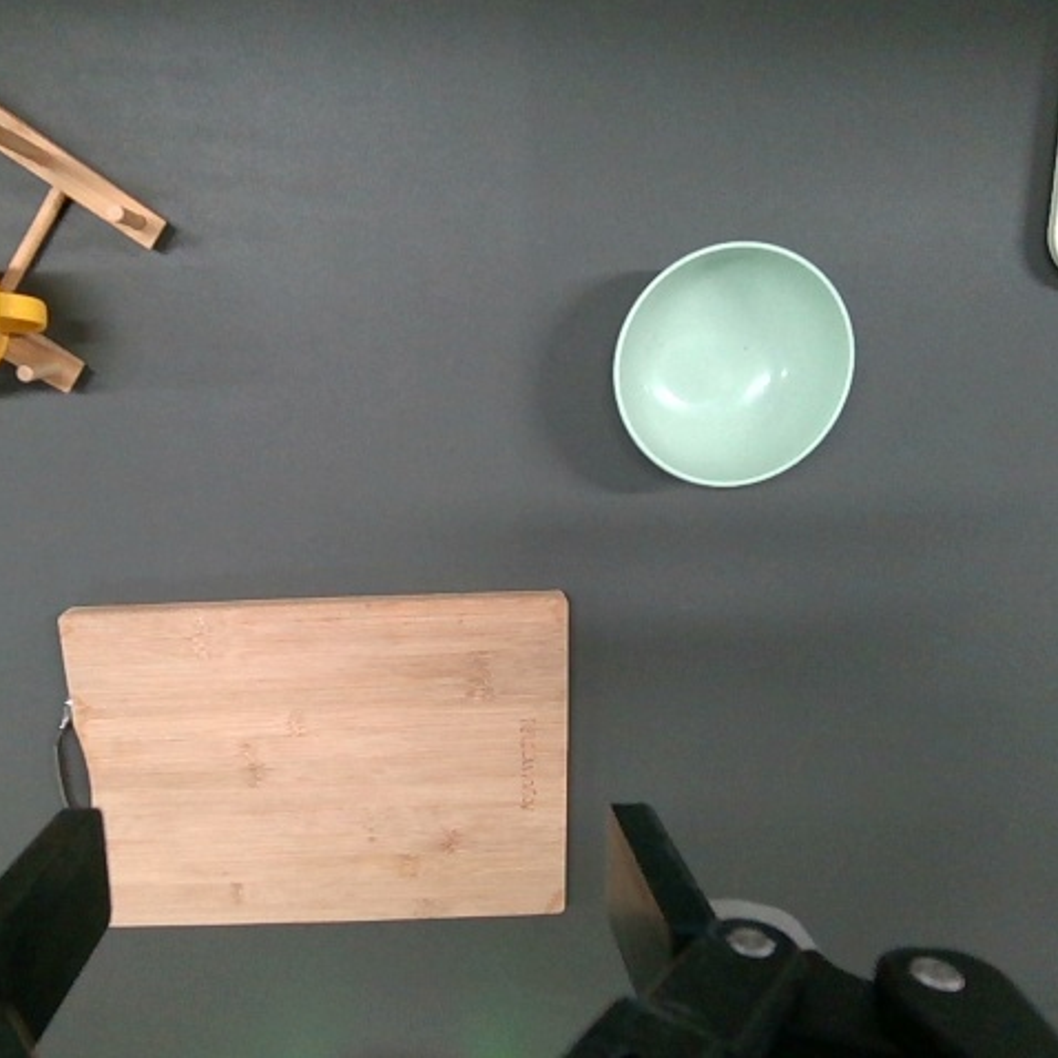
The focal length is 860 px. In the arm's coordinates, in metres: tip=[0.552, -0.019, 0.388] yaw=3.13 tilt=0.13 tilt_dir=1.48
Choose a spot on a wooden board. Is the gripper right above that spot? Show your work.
Wooden board: pixel (322, 751)
Where the gripper would land: (403, 498)
Offset right in the picture ≈ -0.059 m
Offset up in the picture ≈ -0.171 m
Picture right, in the arm's axes = (cos(yaw), sin(yaw)) = (cos(3.13), sin(3.13)) = (-1.000, 0.012)
Picture up, in the arm's axes = (-sin(yaw), cos(yaw)) = (-0.012, -1.000)
Move = offset right * picture right + offset up * picture up = -0.059 * (-1.000, 0.012) + (-0.171) * (-0.012, -1.000) = (0.061, 0.170) m
Target = tip + move = (0.552, -0.019) + (0.061, 0.170) = (0.613, 0.151) m
Distance to move = sqrt(0.061^2 + 0.170^2) = 0.181 m
Lined up (within 0.02 m)? 0.181 >= 0.02, so no
